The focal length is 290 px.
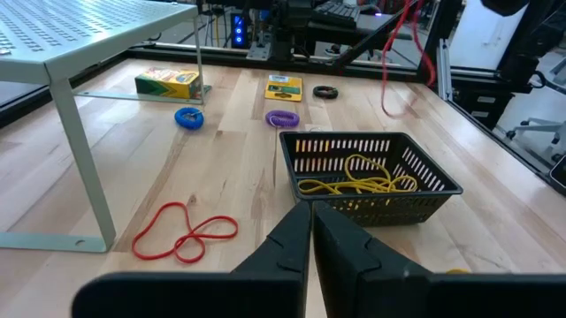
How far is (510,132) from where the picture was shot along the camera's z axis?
285.1 centimetres

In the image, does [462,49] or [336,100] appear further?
[462,49]

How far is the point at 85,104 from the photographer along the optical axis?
46.1cm

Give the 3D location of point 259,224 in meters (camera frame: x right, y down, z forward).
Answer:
(-0.025, 0.061, 0.276)

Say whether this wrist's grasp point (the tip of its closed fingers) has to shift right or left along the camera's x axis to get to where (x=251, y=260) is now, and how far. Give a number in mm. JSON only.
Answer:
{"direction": "left", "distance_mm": 18}

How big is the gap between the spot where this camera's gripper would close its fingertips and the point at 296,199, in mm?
141

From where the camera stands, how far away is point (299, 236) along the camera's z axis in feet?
0.246

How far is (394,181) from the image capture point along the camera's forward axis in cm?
32.3

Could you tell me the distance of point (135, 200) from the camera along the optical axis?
28.9 cm

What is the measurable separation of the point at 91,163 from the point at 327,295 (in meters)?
0.188

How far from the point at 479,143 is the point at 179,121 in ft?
1.578

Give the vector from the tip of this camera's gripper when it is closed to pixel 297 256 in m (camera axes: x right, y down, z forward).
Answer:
(-0.007, 0.002, -0.046)

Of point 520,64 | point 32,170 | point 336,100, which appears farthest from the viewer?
point 520,64

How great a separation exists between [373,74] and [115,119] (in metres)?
0.584

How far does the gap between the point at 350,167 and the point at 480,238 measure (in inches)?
5.96

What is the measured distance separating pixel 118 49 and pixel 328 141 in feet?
0.726

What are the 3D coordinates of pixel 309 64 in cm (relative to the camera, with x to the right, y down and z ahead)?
(5.8, -24.1, 71.0)

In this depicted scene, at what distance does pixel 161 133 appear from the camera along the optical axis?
0.405 m

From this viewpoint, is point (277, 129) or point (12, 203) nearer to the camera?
point (12, 203)

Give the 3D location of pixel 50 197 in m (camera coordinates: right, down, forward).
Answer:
(-0.232, 0.035, 0.280)

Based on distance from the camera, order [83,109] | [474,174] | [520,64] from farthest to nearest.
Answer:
[520,64] > [83,109] > [474,174]

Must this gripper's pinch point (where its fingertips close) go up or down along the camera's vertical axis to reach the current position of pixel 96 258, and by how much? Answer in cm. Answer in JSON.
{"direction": "down", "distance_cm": 5.9}

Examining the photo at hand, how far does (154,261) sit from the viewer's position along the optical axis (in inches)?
9.11

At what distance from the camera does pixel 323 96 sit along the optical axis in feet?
1.903

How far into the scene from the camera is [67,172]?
31.4 cm

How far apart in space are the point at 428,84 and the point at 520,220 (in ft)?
1.617

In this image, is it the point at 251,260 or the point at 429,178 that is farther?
the point at 429,178
